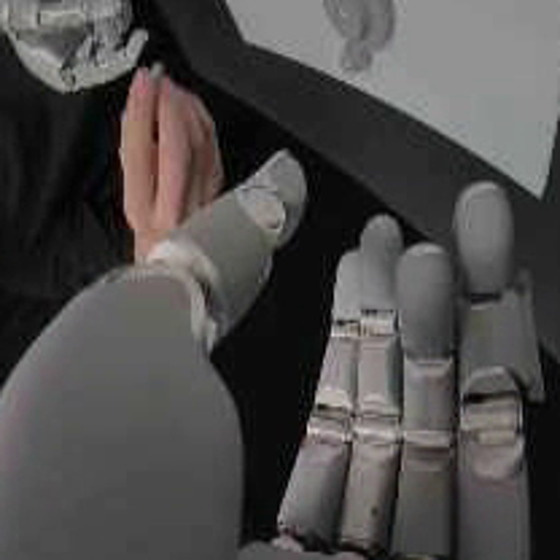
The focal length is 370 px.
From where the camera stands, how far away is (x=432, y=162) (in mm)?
305

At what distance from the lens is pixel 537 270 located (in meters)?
0.253

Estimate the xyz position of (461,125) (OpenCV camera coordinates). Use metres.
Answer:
(0.122, -0.086, 0.226)

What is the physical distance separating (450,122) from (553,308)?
0.494ft

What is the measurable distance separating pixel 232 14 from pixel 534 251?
1.313 feet

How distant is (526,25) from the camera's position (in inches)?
5.47

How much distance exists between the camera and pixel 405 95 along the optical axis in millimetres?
260

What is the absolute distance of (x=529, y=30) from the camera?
0.140 meters

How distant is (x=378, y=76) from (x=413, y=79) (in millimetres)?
41

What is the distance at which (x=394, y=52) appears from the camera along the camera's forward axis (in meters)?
0.238

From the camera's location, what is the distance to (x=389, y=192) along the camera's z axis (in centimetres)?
41.4

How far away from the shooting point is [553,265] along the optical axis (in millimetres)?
232

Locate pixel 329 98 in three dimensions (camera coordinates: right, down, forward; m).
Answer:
(0.056, -0.163, 0.393)

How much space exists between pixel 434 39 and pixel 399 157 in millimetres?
156

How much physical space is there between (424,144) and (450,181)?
35mm

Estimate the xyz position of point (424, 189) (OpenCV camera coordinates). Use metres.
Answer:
(0.141, -0.073, 0.346)

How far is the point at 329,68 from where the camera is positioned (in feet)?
1.104
